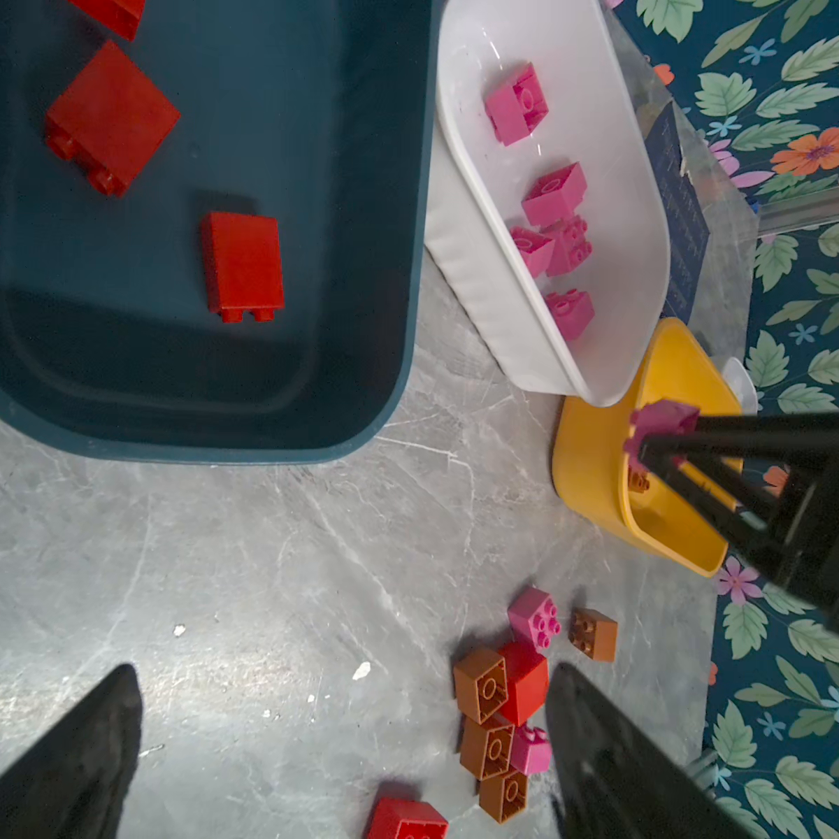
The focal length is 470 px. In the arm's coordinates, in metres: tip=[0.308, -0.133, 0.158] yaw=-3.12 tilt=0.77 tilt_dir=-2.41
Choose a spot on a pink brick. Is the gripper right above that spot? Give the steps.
Pink brick: at (554, 196)
Spot straight below the gripper: (166, 543)
Gap right in the picture ≈ 0.247 m
Gap up in the picture ≈ 0.199 m
Picture right, in the arm's axes = (cos(yaw), sin(yaw)) = (cos(-3.12), sin(-3.12)) = (-1.000, -0.022)
Picture up, in the arm's axes = (-sin(yaw), cos(yaw)) = (0.022, -1.000)
Move = gap right × picture right + gap up × picture up = 0.247 × (-1.000, -0.022) + 0.199 × (0.022, -1.000) = (-0.243, -0.204) m
Goal = tip + move = (0.308, -0.133) + (-0.243, -0.204) = (0.065, -0.337) m
Length of the move = √((-0.243)² + (-0.204)²) = 0.317 m
Lined up (within 0.02 m)? 0.317 ≥ 0.02, so no
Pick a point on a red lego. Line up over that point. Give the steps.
Red lego: at (112, 117)
Spot straight below the gripper: (166, 543)
Gap right in the picture ≈ -0.027 m
Gap up in the picture ≈ 0.159 m
Picture right, in the arm's axes = (cos(yaw), sin(yaw)) = (cos(-3.12), sin(-3.12)) = (-1.000, -0.022)
Picture up, in the arm's axes = (-sin(yaw), cos(yaw)) = (0.022, -1.000)
Move = gap right × picture right + gap up × picture up = -0.027 × (-1.000, -0.022) + 0.159 × (0.022, -1.000) = (0.030, -0.158) m
Goal = tip + move = (0.308, -0.133) + (0.030, -0.158) = (0.338, -0.291) m
Length of the move = √(0.030² + (-0.158)²) = 0.161 m
Lined up already (within 0.02 m)? 0.161 ≥ 0.02, so no
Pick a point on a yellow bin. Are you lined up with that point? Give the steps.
Yellow bin: at (578, 473)
Spot straight below the gripper: (166, 543)
Gap right in the picture ≈ 0.295 m
Gap up in the picture ≈ 0.015 m
Picture right, in the arm's axes = (cos(yaw), sin(yaw)) = (cos(-3.12), sin(-3.12)) = (-1.000, -0.022)
Picture up, in the arm's axes = (-sin(yaw), cos(yaw)) = (0.022, -1.000)
Move = gap right × picture right + gap up × picture up = 0.295 × (-1.000, -0.022) + 0.015 × (0.022, -1.000) = (-0.295, -0.021) m
Goal = tip + move = (0.308, -0.133) + (-0.295, -0.021) = (0.013, -0.154) m
Length of the move = √((-0.295)² + (-0.021)²) = 0.296 m
Lined up (within 0.02 m)? 0.296 ≥ 0.02, so no
